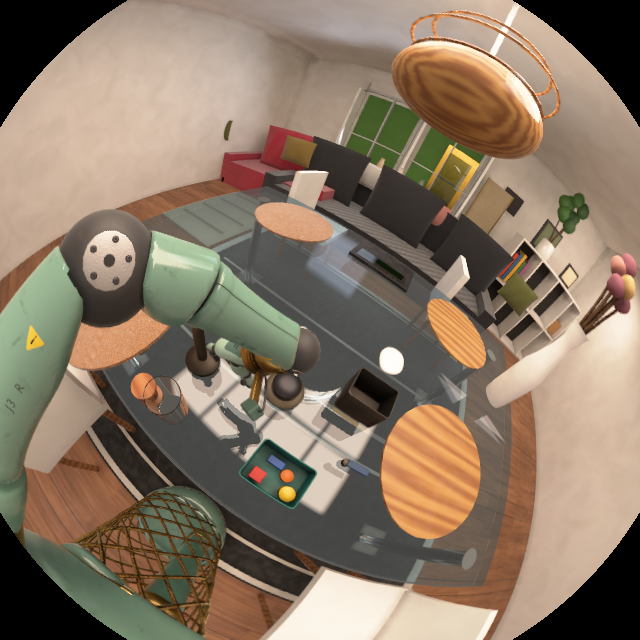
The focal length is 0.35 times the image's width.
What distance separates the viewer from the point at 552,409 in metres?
1.747

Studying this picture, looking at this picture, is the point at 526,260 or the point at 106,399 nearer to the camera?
the point at 106,399

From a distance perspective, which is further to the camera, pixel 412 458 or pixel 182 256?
pixel 412 458

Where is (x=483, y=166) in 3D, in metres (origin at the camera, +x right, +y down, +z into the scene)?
(2.429, -2.280, 2.156)

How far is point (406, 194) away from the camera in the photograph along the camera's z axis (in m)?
2.243

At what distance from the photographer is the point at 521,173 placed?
1923 mm

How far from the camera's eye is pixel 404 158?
284.1cm

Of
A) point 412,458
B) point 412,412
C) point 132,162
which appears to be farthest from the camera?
point 132,162

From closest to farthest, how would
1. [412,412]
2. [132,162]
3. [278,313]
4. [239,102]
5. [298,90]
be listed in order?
[278,313], [412,412], [132,162], [239,102], [298,90]

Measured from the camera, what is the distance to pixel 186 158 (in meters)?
2.280

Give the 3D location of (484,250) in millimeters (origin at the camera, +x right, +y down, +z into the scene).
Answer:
(1961, -829, 2095)

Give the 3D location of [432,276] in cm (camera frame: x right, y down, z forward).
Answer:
(125.2, -48.4, 226.0)

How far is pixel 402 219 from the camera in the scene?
243.8 centimetres

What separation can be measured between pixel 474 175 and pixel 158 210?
450.9cm

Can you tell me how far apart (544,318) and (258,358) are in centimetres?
430.7

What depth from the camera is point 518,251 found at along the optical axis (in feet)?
7.268

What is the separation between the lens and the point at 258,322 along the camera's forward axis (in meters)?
0.179

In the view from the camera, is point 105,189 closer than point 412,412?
No

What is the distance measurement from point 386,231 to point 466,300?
4.295 ft

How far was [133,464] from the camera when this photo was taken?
0.688 meters

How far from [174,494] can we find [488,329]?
4.059m

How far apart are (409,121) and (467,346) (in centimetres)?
358.9

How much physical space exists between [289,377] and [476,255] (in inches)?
107.28
